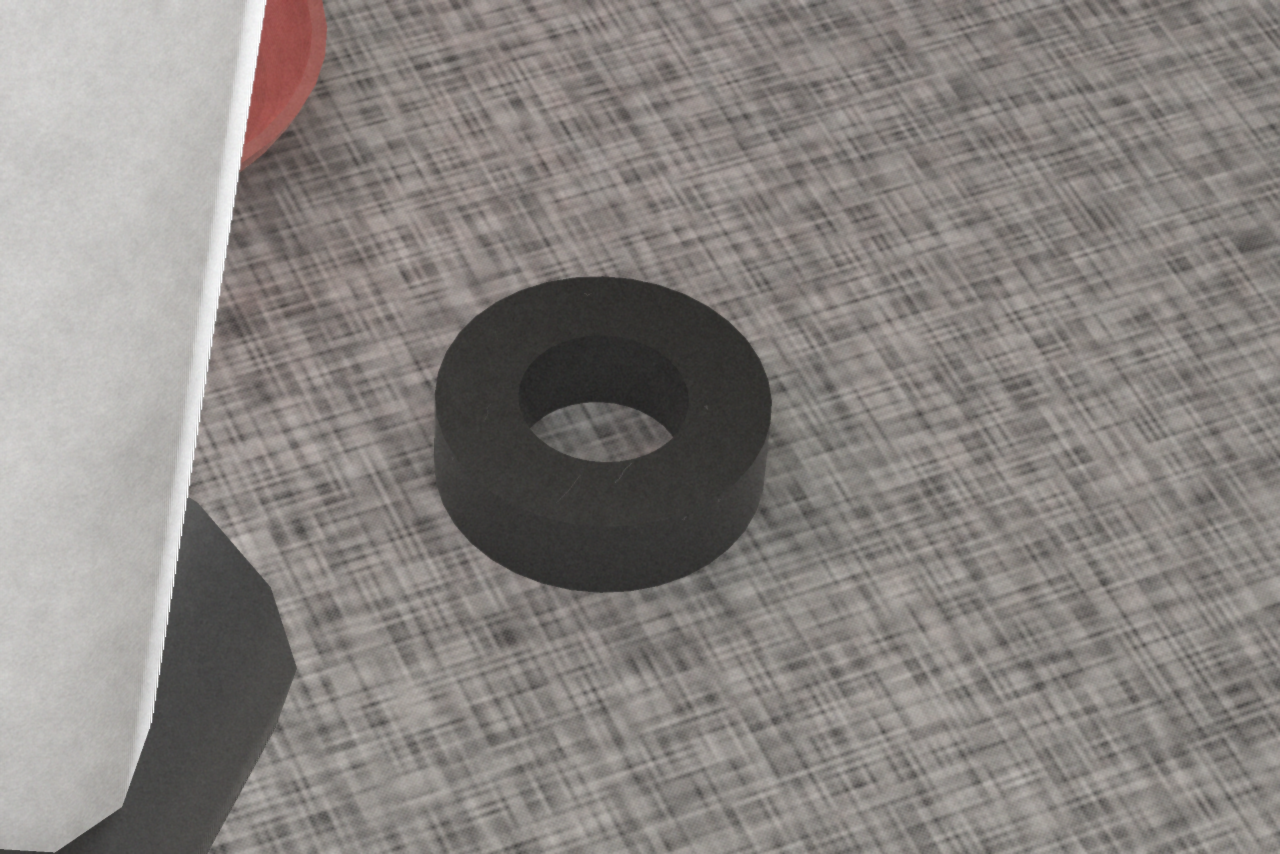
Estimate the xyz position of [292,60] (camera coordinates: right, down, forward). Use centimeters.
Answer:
(-7.1, -7.4, 76.8)

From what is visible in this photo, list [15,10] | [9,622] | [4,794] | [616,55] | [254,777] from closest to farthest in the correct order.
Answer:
[15,10] → [9,622] → [4,794] → [254,777] → [616,55]

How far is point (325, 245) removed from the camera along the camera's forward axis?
75.9 centimetres

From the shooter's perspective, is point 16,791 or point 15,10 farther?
point 16,791

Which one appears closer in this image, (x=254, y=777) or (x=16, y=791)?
(x=16, y=791)

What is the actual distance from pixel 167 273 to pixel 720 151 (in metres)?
0.370

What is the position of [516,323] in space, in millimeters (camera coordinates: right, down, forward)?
(-24, -20, 721)

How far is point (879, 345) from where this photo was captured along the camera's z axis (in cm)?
74.8

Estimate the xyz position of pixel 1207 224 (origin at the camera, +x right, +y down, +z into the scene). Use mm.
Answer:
(116, -41, 775)

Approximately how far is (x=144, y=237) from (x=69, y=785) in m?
0.109

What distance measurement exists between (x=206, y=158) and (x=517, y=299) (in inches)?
12.39

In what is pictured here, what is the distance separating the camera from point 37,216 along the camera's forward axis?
39.8 centimetres

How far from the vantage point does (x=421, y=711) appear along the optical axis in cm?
68.2

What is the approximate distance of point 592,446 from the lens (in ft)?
2.384

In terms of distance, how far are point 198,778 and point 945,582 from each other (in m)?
0.213

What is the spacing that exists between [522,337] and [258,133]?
8.0 cm

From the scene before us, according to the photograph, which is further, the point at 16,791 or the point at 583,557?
the point at 583,557

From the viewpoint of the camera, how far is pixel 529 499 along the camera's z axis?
0.692 m

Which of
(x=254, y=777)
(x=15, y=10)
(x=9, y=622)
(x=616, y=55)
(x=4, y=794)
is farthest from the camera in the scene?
(x=616, y=55)

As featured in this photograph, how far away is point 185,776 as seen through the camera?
0.529 meters

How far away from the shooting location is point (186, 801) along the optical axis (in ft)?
1.740

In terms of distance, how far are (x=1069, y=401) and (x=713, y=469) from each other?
83mm

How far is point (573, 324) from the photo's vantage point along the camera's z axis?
72.2cm
